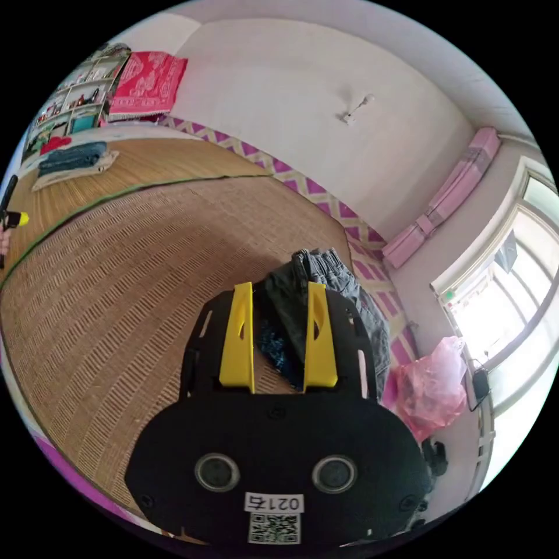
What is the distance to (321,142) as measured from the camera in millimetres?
1333

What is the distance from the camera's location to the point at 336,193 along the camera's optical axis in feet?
5.238

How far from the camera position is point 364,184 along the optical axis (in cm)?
145.7

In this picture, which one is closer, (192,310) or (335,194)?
(192,310)

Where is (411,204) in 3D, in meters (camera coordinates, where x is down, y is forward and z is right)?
(-0.886, 1.397, 1.448)

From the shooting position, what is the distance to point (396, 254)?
1419 millimetres

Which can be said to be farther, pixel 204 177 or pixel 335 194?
pixel 335 194

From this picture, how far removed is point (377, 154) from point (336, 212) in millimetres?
806

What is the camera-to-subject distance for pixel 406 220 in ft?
4.976

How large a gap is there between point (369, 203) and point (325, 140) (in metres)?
0.825

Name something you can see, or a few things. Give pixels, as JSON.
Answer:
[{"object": "window", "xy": [512, 303]}, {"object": "dark grey jeans", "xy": [345, 282]}, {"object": "pink plastic bag", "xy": [433, 378]}]

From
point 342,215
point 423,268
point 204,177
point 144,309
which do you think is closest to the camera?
point 144,309

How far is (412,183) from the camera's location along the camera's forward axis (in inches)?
50.05

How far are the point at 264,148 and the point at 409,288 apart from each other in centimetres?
207.0

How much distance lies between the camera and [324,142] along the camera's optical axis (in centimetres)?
132.1

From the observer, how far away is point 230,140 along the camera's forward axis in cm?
148.6

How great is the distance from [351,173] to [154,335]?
1.977 m

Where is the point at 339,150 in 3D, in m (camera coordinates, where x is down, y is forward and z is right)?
(-1.375, 1.332, 0.587)
